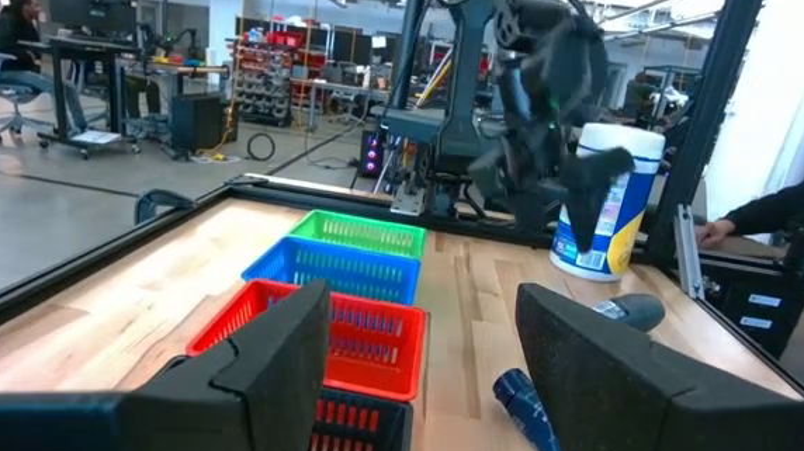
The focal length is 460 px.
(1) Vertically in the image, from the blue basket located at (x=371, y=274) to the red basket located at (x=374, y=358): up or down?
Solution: down
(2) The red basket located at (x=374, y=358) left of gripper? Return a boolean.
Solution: True
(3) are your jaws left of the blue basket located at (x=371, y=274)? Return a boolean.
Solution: False
